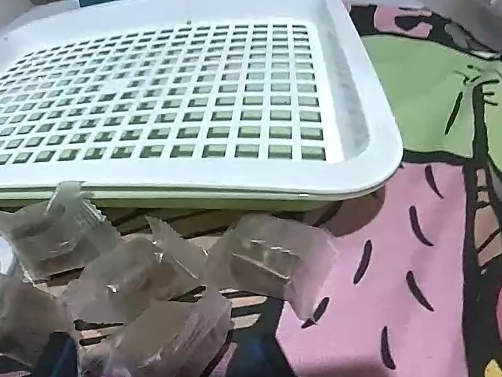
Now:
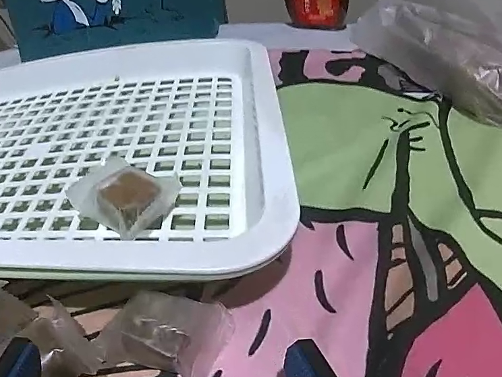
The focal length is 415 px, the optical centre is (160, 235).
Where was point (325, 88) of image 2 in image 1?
[396, 41]
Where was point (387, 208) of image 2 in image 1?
[469, 153]
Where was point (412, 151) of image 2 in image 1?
[486, 104]
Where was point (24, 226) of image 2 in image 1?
[110, 156]
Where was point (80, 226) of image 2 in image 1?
[172, 154]
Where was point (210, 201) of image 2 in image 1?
[303, 135]
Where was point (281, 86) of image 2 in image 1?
[359, 33]
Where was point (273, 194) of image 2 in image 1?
[375, 124]
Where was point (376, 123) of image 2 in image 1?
[449, 77]
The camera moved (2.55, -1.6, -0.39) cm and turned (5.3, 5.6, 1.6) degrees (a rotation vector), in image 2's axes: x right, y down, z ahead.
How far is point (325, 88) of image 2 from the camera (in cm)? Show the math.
In image 1: (396, 41)
Lens distortion: too large to triangulate
Depth by eye ≈ 30.1 cm
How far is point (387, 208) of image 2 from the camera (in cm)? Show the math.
In image 1: (469, 153)
Lens distortion: too large to triangulate
Depth by eye ≈ 19.1 cm
